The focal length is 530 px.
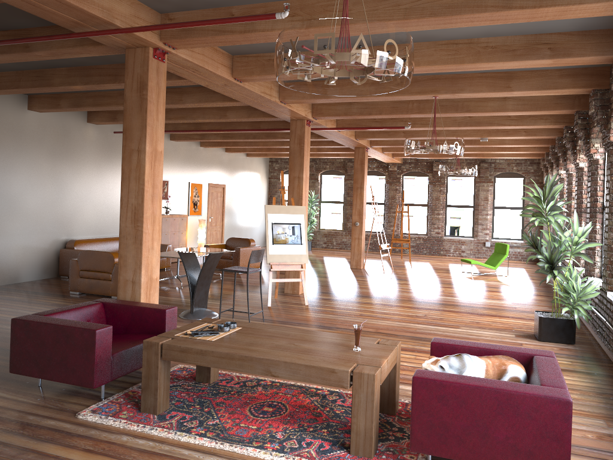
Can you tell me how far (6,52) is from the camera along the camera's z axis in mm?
5826

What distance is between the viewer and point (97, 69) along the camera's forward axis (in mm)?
7227

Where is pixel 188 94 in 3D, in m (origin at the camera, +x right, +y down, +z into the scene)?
(-1.87, -1.77, 8.43)

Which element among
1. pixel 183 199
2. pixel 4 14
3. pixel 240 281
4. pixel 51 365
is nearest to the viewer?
pixel 51 365

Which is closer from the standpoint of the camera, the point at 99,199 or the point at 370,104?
the point at 370,104

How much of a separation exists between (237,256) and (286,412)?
8.07m

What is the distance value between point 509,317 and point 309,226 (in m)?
10.9

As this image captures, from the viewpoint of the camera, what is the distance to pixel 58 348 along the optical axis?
4103 mm

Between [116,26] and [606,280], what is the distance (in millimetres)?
6090

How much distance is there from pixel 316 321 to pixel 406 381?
2503mm

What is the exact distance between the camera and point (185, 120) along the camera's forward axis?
33.3 ft

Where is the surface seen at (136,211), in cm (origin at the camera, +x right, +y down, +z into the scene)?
(-167, 6, 521)

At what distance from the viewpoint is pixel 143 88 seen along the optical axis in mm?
5198

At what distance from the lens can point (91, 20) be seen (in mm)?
4466

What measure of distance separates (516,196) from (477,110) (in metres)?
9.52

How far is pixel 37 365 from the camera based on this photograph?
417 cm

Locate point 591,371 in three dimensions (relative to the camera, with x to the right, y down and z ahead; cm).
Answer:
(289, 169, 538)

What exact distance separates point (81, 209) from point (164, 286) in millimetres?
2708

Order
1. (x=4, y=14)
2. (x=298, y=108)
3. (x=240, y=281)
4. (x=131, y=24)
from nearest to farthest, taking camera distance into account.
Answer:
(x=131, y=24)
(x=4, y=14)
(x=298, y=108)
(x=240, y=281)

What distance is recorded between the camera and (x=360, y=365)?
11.5 ft

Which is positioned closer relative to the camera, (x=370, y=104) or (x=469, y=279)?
(x=370, y=104)

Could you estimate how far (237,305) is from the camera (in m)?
8.16

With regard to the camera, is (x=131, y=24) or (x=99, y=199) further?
(x=99, y=199)
